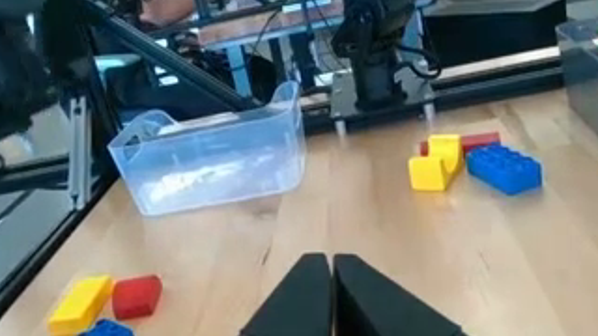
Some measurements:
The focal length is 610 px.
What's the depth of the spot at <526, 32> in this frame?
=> 93.8 inches
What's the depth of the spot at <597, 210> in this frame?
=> 17.6 inches
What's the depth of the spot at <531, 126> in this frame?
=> 24.5 inches
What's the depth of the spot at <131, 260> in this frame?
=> 21.1 inches
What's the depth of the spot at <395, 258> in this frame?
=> 17.6 inches
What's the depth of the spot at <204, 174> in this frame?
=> 23.6 inches
